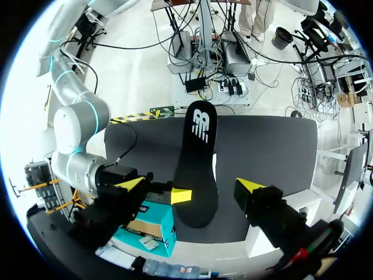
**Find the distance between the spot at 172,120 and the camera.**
51.8cm

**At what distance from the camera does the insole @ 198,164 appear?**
21.1cm

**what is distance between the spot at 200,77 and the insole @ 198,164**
109.0cm

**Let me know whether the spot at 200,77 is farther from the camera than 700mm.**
Yes

